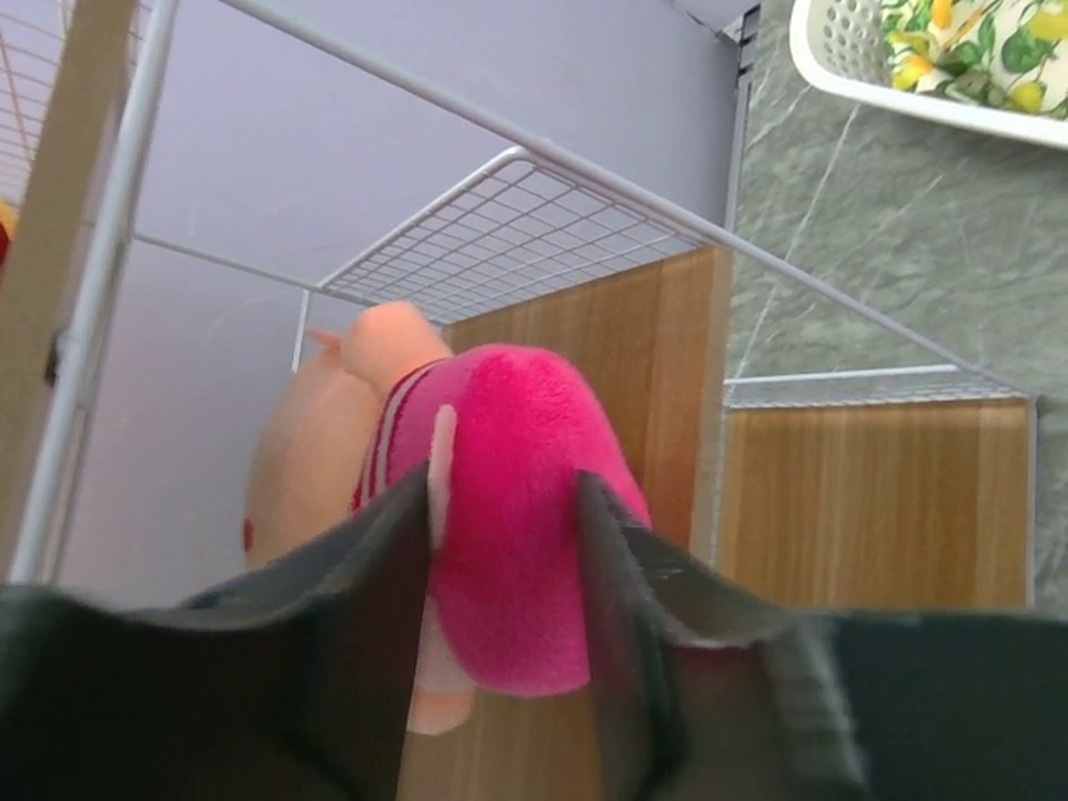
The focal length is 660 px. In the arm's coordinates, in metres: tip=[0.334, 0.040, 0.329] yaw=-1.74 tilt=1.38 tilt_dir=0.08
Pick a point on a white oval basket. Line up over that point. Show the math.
White oval basket: pixel (836, 37)
Where the gripper would land: (505, 482)
Offset right in the image: about 0.000 m
Offset up in the image: about 0.328 m
Image right, in the arm's axes = (cos(yaw), sin(yaw)) = (cos(-1.74), sin(-1.74)) = (-0.168, -0.986)
Image up, in the arm's axes = (-sin(yaw), cos(yaw)) = (0.986, -0.168)
Move = offset right * image right + offset up * image up = 0.000 * (-0.168, -0.986) + 0.328 * (0.986, -0.168) = (0.323, -0.055) m
Goal = tip + move = (0.334, 0.040) + (0.323, -0.055) = (0.657, -0.015) m
Length of the move = sqrt(0.323^2 + (-0.055)^2) = 0.328 m
Lined up already (within 0.02 m)? 0.328 >= 0.02, so no
